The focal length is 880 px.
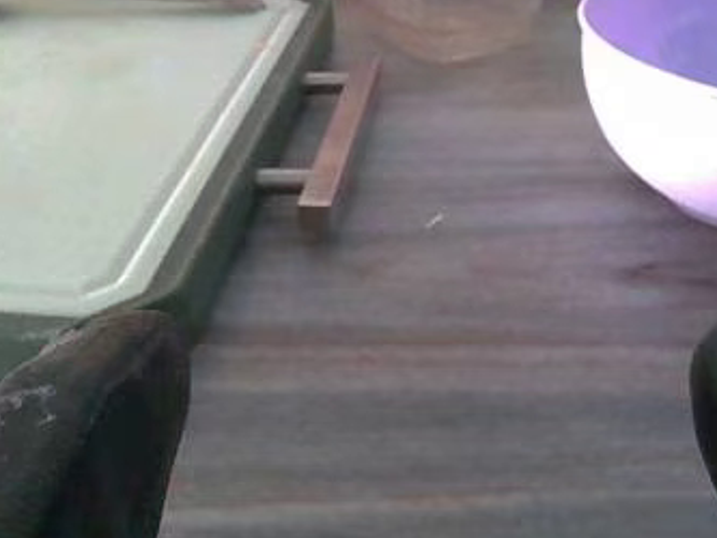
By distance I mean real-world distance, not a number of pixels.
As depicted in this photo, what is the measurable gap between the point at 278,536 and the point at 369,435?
0.037m

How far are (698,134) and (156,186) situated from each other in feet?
0.561

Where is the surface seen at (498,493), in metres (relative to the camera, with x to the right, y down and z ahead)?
(0.034, 0.054, 0.207)

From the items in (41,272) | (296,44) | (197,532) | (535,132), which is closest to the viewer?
(197,532)

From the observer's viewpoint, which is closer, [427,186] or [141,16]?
[427,186]

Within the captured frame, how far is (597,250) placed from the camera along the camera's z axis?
28.7 cm

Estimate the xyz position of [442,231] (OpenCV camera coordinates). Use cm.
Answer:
(2.9, -1.3, 30.1)

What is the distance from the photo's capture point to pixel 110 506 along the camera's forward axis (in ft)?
0.243

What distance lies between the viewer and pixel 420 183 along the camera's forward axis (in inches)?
12.93

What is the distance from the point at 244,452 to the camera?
22.2 centimetres

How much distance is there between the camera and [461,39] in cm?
42.4

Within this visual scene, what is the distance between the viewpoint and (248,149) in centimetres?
31.5

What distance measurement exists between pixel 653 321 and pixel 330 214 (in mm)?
108

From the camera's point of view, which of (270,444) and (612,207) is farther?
(612,207)

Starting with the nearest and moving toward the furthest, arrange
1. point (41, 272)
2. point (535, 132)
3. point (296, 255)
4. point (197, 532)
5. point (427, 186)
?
point (197, 532) → point (41, 272) → point (296, 255) → point (427, 186) → point (535, 132)

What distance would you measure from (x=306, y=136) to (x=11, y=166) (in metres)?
0.111

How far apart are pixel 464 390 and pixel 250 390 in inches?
2.30

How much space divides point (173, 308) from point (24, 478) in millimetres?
182

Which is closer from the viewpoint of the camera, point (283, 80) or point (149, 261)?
point (149, 261)

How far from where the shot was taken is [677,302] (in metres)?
0.263

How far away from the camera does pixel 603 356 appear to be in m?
0.246

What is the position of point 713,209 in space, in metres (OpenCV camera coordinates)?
(0.112, -0.018, 0.271)

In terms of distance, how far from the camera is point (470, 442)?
22.1cm
